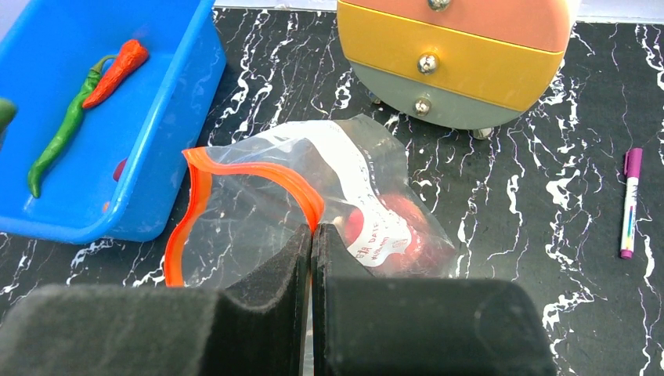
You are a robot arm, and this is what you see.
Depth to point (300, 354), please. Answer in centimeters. The depth is 10.1 cm.
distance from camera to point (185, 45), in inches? It's 16.8 in away.
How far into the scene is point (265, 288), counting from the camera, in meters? 0.080 m from the camera.
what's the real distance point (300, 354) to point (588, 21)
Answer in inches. Close to 25.3 in.
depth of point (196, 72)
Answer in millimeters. Roughly 473 mm.
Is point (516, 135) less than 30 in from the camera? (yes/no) Yes
